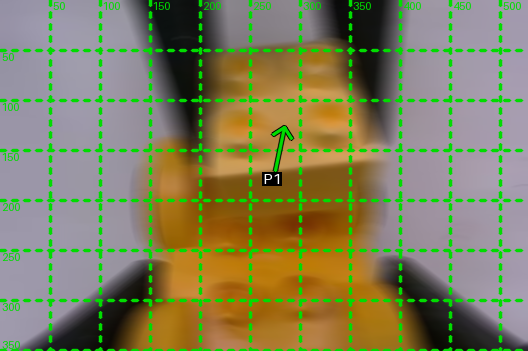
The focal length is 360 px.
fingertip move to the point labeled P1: 0.002 m to the right; 0.046 m up; 0.005 m back
